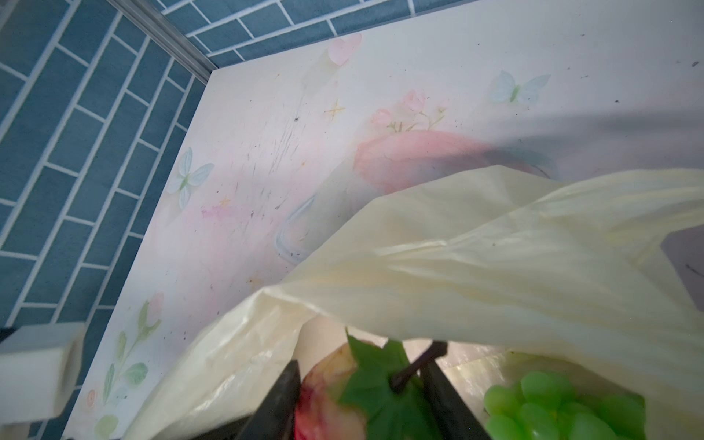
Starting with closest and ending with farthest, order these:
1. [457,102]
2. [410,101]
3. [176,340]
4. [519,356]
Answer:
[519,356]
[457,102]
[410,101]
[176,340]

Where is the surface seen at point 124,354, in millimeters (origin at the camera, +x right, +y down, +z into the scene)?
(-347, 172, 366)

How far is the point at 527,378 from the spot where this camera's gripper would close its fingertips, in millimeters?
116

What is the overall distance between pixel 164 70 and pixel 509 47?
22.97 inches

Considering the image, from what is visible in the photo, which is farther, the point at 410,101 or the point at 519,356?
the point at 410,101

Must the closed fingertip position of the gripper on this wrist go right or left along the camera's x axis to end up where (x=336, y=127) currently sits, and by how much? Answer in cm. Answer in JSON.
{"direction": "left", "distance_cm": 2.6}

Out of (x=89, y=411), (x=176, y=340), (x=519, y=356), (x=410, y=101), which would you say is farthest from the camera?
(x=89, y=411)

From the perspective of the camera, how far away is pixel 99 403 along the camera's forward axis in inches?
14.01

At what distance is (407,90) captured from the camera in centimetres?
28.1

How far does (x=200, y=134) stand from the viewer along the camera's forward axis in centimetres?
44.9

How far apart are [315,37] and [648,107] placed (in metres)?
0.422

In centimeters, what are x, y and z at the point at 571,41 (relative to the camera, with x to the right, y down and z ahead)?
(18.9, -15.6, 21.9)

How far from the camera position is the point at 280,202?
31.7 cm

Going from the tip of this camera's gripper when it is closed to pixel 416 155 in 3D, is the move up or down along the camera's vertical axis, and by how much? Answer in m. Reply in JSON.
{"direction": "up", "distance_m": 0.121}

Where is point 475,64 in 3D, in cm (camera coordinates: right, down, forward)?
(12.1, -15.9, 25.3)

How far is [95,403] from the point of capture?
1.183 ft

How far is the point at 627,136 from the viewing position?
18.2 centimetres

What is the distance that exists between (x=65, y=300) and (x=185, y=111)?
0.375 m

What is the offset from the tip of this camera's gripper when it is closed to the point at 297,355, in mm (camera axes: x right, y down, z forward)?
(-59, 66, 151)

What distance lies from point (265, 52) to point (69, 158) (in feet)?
1.156

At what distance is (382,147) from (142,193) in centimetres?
47.7

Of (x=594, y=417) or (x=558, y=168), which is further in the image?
(x=558, y=168)

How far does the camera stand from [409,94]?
278 mm

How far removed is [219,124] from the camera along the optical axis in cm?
43.1

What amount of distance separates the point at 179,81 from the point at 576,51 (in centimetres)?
63.5

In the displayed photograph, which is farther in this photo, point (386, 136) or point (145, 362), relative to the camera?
point (145, 362)

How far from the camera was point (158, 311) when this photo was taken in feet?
1.179
